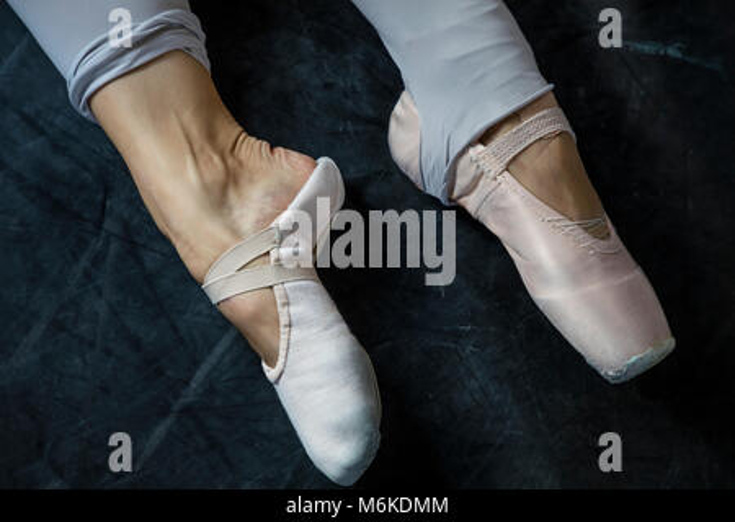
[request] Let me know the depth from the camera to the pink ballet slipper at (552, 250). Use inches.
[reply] Approx. 26.5 in
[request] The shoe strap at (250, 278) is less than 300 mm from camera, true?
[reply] No
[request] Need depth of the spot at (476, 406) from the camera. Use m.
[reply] Approx. 0.728 m
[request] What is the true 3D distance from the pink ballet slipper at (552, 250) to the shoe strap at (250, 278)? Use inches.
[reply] Approx. 7.2 in
